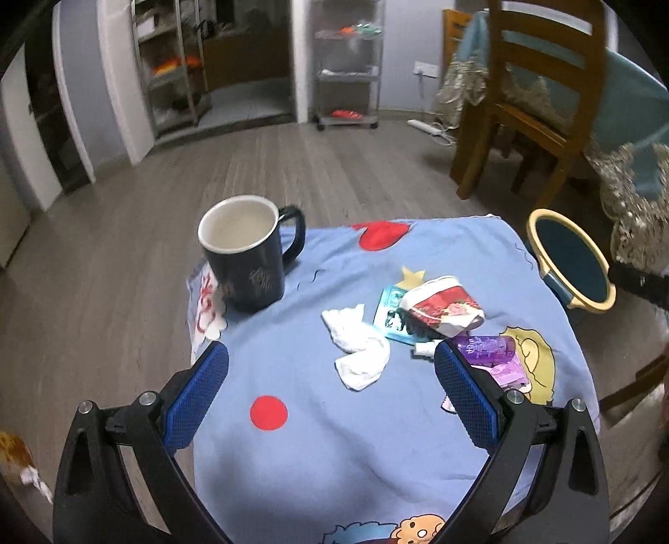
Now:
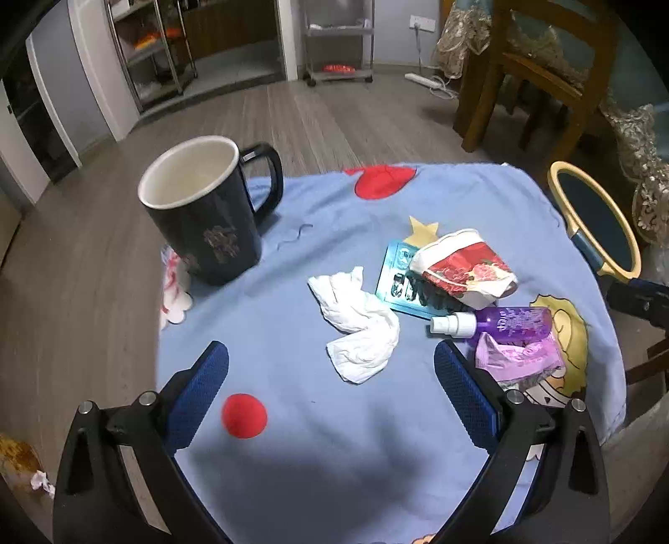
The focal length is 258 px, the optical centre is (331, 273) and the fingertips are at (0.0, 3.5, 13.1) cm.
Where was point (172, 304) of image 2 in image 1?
[207, 325]
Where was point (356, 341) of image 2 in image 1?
[356, 359]
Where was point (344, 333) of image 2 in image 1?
[347, 353]
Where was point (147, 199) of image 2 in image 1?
[206, 243]
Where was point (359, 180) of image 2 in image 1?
[363, 235]
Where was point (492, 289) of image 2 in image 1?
[461, 322]
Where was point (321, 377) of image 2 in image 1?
[330, 385]
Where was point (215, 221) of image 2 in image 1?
[257, 264]
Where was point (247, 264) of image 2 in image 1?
[274, 298]
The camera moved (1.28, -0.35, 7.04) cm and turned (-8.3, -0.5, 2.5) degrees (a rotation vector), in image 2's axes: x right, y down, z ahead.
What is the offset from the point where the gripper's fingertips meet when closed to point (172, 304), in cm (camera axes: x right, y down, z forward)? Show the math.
Match in image 1: (207, 325)
Lens distortion: too large to triangulate
Estimated depth ≈ 21.6 cm
Right of the camera ≈ -15.6 cm
Down from the camera ≈ 2.9 cm
From the fingertips = (right, down, depth) - fingertips = (-15.6, 2.9, 21.6) - (0.0, 3.5, 13.1) = (-15.6, -0.6, 8.5) cm
Between the fingers? no
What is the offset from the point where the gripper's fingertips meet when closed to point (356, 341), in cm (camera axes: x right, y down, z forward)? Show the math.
Match in image 1: (356, 359)
Lens distortion: too large to triangulate
Estimated depth ≈ 18.8 cm
Right of the camera = (x - centre x) * depth / focal length = (356 - 331) * 18.8 / 258 = 1.8 cm
Down from the camera = (y - centre y) * depth / focal length = (341 - 273) * 18.8 / 258 = 5.0 cm
From the fingertips = (right, down, depth) - fingertips = (1.8, 5.0, 18.8) - (0.0, 3.5, 13.1) = (1.8, 1.5, 5.7) cm
Between the fingers? no
